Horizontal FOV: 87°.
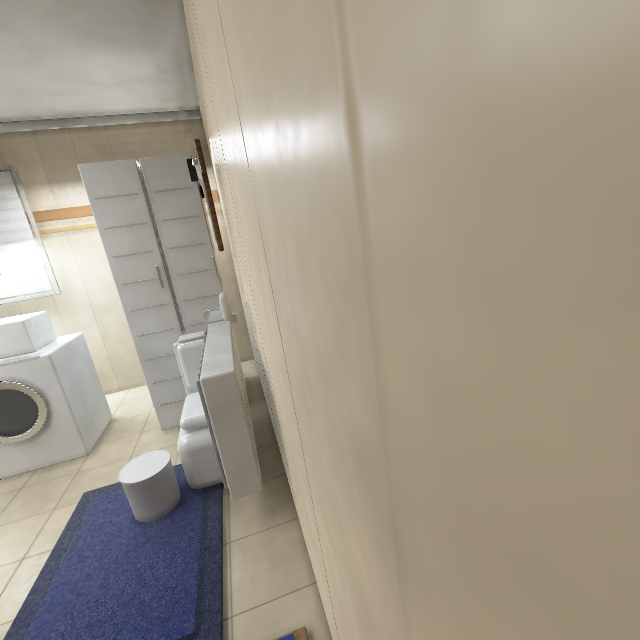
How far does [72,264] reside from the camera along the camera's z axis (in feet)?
10.96

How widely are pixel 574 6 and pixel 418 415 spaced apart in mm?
153

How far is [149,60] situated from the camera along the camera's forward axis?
2.34 m

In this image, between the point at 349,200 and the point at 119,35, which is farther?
the point at 119,35

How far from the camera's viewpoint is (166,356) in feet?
8.68

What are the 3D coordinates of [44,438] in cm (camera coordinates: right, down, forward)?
(-202.0, 86.9, 245.8)

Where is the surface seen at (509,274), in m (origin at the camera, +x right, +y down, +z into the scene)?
(0.055, -0.013, 0.097)

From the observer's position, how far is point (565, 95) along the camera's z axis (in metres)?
0.07

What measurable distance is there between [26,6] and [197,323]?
1.95 metres

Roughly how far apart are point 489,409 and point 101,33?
9.475ft

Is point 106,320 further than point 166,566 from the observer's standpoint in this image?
Yes

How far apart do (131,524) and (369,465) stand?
2101 mm

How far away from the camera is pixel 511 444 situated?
0.11 meters

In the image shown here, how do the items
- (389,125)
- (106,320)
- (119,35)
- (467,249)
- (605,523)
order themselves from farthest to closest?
(106,320) > (119,35) > (389,125) > (467,249) > (605,523)

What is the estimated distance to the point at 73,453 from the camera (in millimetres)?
2536

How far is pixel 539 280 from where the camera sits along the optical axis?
3.46 inches

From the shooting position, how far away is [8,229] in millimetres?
3022

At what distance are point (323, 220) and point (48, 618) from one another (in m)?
2.06

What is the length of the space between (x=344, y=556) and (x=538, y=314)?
1.826ft

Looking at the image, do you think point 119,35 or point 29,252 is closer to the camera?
point 119,35

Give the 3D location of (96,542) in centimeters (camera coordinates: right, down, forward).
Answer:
(-115.0, 114.4, 172.4)

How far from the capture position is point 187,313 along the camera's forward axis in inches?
103.11

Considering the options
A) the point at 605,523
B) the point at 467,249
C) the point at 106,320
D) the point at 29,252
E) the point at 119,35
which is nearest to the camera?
the point at 605,523
